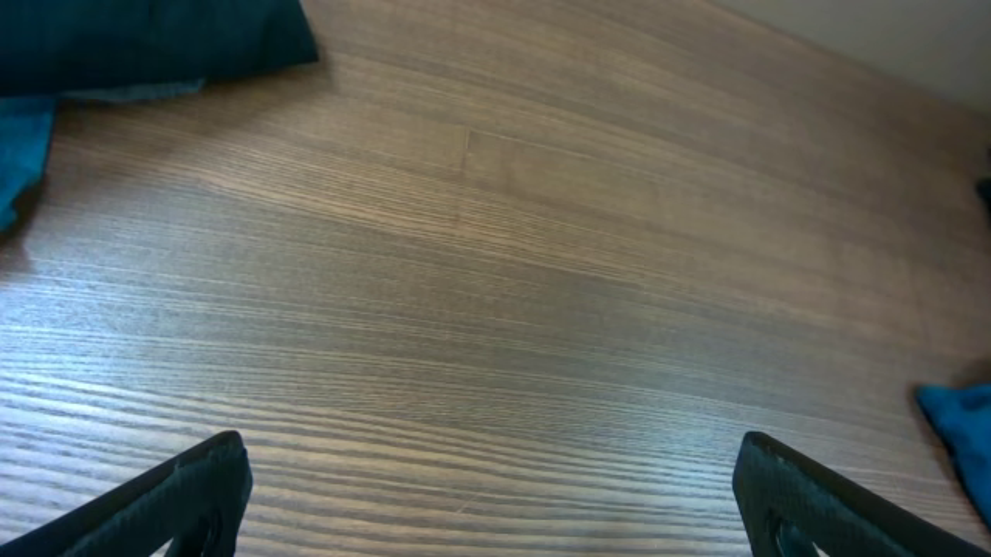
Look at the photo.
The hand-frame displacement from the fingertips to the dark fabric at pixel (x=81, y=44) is 8.2 in to the left, 2.7 in up and 8.1 in forward.
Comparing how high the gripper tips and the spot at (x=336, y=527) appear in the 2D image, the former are higher.
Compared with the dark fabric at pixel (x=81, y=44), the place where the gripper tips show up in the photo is lower.
